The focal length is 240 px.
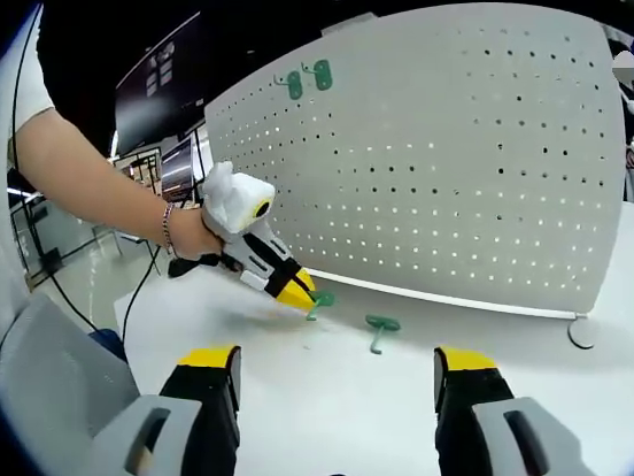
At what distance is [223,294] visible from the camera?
423mm

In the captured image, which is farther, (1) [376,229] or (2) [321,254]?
(2) [321,254]

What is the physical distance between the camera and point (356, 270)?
37.0cm

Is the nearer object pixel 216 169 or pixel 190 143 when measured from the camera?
pixel 216 169

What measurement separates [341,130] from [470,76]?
0.572ft

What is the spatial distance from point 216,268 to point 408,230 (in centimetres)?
44.1

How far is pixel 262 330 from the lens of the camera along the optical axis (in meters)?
0.316

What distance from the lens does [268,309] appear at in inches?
14.20

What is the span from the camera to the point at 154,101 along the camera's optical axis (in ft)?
2.021

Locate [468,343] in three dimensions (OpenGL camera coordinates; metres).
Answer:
(0.168, -0.120, -0.217)

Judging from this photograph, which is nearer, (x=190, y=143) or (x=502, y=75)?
(x=502, y=75)

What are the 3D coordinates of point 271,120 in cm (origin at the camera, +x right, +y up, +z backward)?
(-7.6, 19.0, -35.7)

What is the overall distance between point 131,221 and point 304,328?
269mm

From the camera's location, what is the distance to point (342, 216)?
34.7cm

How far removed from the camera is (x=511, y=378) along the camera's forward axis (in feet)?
0.496

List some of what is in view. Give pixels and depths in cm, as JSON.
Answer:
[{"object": "dark screen", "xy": [160, 79], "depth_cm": 57.4}, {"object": "white table", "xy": [331, 412], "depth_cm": 18.4}]

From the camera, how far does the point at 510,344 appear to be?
18.9cm
